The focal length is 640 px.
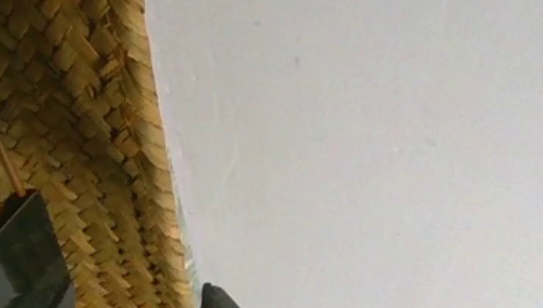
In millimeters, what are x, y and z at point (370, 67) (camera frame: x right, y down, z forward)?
(34, -30, 244)

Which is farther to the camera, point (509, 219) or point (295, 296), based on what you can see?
point (295, 296)

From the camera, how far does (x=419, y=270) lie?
332 mm

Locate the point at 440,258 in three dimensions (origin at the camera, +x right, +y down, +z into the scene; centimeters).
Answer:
(7.8, 5.0, 31.7)

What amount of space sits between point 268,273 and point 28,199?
218 millimetres

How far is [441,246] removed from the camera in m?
0.309

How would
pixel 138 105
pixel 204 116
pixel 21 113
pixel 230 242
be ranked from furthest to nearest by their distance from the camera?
pixel 230 242 > pixel 204 116 > pixel 21 113 > pixel 138 105

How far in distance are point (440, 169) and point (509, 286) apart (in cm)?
8.2

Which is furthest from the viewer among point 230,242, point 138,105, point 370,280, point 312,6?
point 230,242

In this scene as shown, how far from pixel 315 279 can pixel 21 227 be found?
0.214 meters

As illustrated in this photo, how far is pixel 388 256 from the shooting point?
1.093ft

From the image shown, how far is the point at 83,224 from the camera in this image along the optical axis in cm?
20.8

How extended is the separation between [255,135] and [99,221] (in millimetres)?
110

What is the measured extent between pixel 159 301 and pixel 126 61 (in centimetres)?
11.2

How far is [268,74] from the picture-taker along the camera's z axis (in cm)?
26.5

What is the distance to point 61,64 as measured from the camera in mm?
150

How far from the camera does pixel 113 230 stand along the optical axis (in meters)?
0.200

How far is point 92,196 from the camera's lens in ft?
0.628

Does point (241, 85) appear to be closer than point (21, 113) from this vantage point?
No

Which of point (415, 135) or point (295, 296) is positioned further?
point (295, 296)

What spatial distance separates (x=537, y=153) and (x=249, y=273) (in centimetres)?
20.4

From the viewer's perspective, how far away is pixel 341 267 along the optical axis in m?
0.357

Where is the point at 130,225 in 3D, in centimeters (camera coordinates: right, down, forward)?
(-4.2, 2.2, 18.8)
